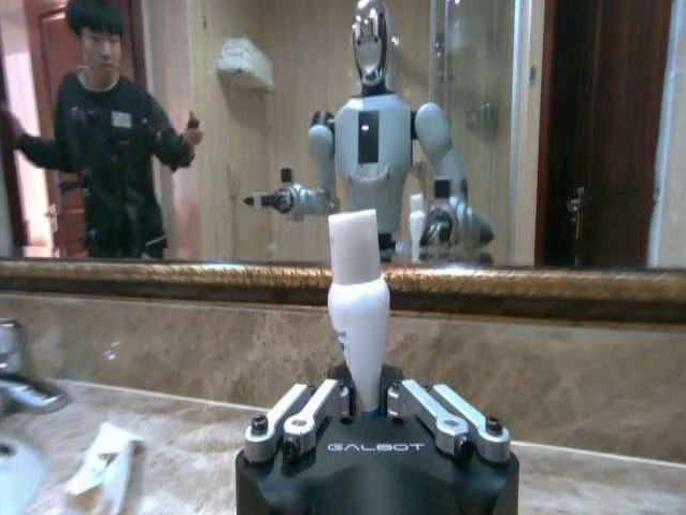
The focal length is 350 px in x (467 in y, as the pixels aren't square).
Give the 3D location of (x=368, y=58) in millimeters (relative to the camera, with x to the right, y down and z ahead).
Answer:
(86, -501, 1179)

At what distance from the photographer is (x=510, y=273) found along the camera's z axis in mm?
434

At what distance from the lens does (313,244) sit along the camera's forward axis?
2.509 metres

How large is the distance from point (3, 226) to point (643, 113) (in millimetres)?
2228

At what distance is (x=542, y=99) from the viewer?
1340mm

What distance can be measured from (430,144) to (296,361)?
860mm

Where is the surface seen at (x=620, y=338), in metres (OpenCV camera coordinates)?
(0.335, 0.073, 0.412)

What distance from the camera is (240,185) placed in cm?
242.3

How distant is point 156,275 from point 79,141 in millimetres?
1221

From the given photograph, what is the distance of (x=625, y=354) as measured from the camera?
0.411m

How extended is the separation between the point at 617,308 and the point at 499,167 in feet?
6.960

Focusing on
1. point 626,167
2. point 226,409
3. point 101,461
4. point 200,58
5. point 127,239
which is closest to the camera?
point 101,461

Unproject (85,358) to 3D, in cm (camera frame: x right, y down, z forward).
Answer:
(-47.7, 14.1, 64.6)

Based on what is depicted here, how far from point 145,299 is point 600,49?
1408 millimetres

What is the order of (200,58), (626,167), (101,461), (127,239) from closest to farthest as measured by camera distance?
(101,461)
(626,167)
(127,239)
(200,58)

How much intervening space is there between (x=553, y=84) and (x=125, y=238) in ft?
5.924

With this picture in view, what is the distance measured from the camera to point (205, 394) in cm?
58.1

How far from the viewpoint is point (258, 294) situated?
1.765 feet

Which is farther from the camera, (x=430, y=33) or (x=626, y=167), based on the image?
(x=430, y=33)

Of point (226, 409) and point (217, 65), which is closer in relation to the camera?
point (226, 409)

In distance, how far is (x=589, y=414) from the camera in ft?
1.393

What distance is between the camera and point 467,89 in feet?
7.780

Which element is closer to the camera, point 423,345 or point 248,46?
point 423,345
